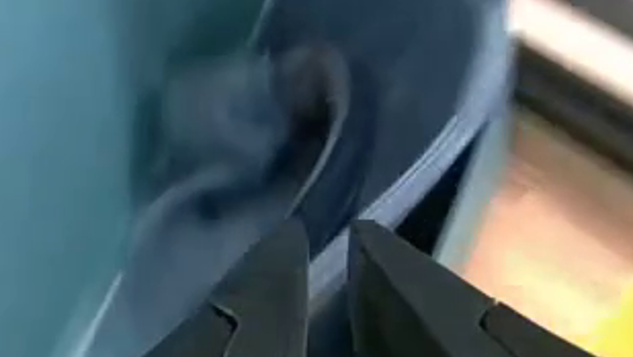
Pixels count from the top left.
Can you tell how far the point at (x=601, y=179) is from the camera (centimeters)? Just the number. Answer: 23.9
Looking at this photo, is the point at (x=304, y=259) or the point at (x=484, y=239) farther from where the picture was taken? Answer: point at (x=484, y=239)
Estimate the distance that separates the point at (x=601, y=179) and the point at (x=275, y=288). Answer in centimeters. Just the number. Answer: 19.1
